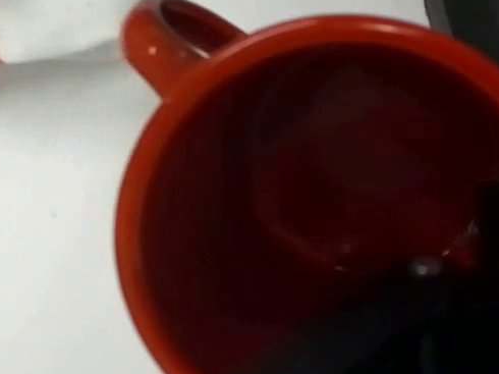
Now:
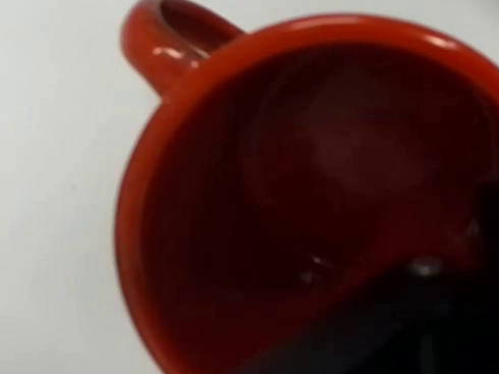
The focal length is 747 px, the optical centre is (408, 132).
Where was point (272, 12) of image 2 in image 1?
hidden
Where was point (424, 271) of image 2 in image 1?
on the gripper
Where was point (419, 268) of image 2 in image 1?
on the gripper
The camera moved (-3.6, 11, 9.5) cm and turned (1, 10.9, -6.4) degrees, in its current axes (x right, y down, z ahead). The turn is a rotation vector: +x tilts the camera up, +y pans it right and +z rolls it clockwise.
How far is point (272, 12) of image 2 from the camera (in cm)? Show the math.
Same point in image 1: hidden, so can't triangulate
Estimated depth ≈ 22.5 cm
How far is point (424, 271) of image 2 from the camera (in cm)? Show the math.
Same point in image 1: it moves with the camera, so can't triangulate
Estimated depth ≈ 11.9 cm
